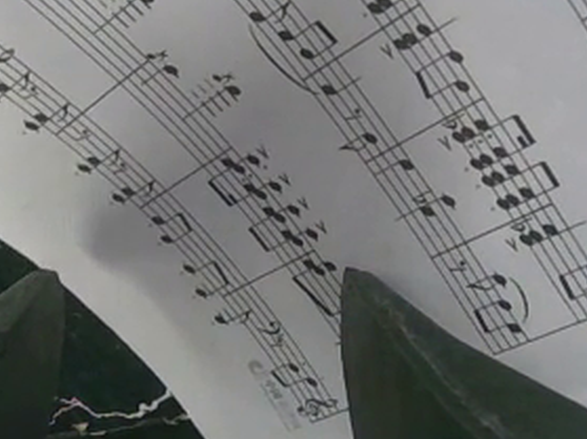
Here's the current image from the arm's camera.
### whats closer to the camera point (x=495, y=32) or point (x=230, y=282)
Point (x=495, y=32)

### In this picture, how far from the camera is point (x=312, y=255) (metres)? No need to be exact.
Around 0.15 m

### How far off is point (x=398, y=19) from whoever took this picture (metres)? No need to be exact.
Around 0.13 m

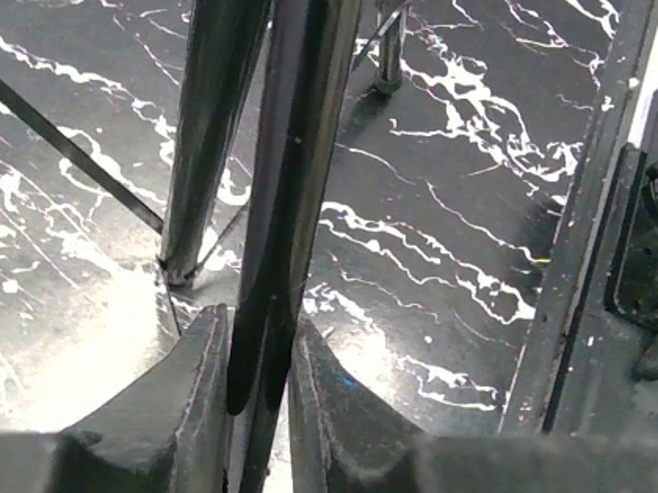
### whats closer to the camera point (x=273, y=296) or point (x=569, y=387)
Point (x=273, y=296)

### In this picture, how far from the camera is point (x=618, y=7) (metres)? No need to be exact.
Around 0.50 m

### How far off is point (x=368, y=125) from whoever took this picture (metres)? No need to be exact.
Around 0.38 m

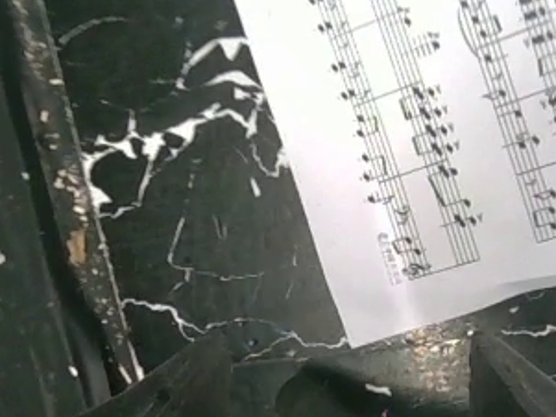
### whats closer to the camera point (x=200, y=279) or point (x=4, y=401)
Point (x=200, y=279)

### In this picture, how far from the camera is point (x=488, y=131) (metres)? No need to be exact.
Around 0.21 m

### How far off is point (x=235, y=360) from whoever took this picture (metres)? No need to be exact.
Around 0.25 m

